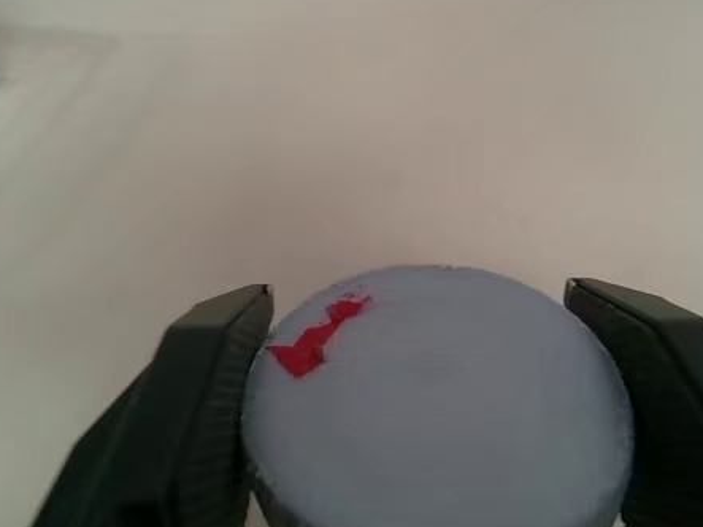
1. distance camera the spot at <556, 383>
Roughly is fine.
7 cm
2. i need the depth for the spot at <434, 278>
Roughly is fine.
9 cm
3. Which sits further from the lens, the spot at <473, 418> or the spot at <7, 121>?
the spot at <7, 121>
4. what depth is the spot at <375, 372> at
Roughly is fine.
8 cm
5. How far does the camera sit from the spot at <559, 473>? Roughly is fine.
7 cm
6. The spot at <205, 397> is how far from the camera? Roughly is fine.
7 cm
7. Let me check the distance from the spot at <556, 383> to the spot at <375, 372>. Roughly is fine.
2 cm
